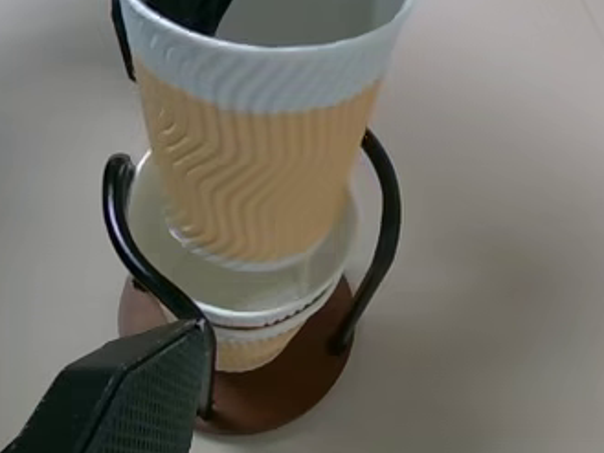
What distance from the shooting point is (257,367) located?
0.32m

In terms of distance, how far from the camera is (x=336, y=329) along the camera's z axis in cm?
32.0

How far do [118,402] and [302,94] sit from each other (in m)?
0.10

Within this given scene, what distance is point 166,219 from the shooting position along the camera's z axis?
8.78 inches

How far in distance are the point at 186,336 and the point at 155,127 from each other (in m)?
0.10

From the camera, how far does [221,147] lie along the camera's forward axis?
17.6 centimetres

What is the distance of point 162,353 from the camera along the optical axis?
0.09 metres

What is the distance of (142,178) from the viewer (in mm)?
231

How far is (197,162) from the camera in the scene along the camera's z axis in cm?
18.4

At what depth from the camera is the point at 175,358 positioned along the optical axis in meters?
0.09

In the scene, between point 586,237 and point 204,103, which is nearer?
point 204,103

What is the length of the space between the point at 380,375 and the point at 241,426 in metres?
0.07

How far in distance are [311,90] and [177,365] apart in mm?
84

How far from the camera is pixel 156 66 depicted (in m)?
0.16

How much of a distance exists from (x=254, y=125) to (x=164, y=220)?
0.07 m

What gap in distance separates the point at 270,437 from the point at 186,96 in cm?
19.0

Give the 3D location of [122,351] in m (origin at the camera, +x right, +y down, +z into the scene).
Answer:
(-0.021, 0.015, 0.086)

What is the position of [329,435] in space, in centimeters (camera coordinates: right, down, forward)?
(1.2, 9.2, 31.5)

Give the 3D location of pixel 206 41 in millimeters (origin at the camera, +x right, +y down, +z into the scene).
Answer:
(-19, -37, 150)
